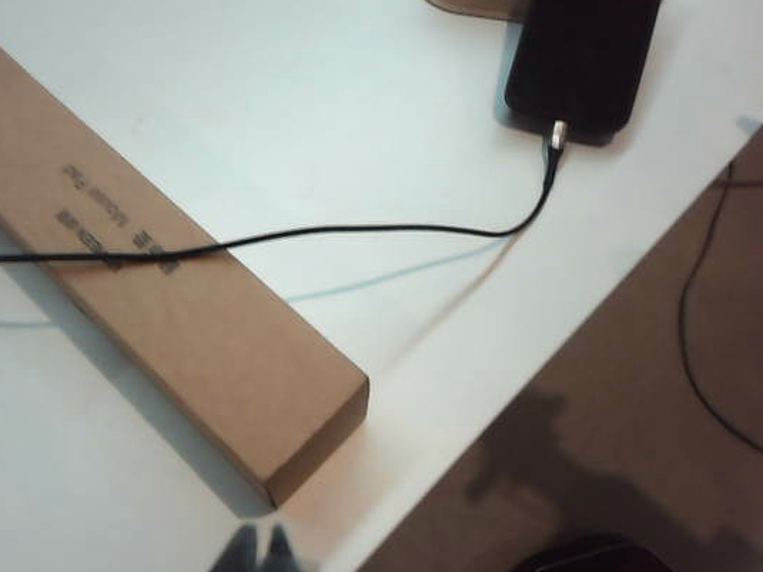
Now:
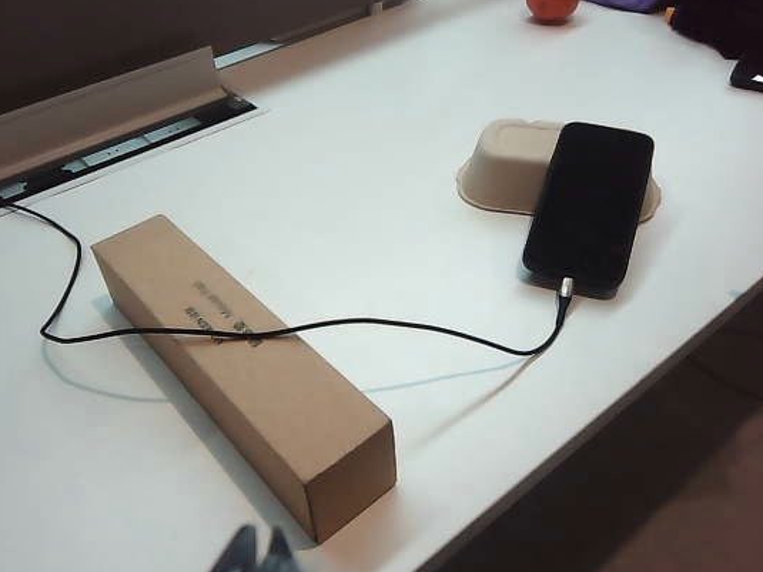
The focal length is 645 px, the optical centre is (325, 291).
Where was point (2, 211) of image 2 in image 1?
out of view
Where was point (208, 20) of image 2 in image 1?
out of view
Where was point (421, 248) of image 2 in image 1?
[369, 75]
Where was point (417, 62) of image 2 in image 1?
out of view
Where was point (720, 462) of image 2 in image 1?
hidden
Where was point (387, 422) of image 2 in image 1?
[363, 382]
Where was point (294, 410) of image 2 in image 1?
[236, 373]
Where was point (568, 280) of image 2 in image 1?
[560, 125]
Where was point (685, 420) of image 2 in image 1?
hidden
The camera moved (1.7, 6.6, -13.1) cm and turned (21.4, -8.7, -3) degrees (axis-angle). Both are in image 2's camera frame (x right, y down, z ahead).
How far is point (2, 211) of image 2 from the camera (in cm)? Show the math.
Same point in image 1: out of view, so can't triangulate
Estimated depth ≈ 69.0 cm
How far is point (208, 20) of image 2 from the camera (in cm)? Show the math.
Same point in image 1: out of view, so can't triangulate
Estimated depth ≈ 86.1 cm
